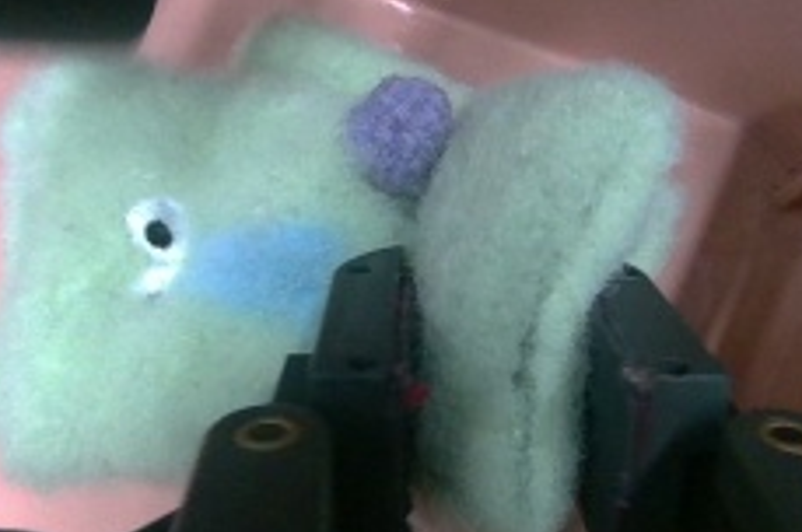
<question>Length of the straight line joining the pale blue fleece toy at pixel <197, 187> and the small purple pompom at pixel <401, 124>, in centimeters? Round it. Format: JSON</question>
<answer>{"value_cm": 3}</answer>
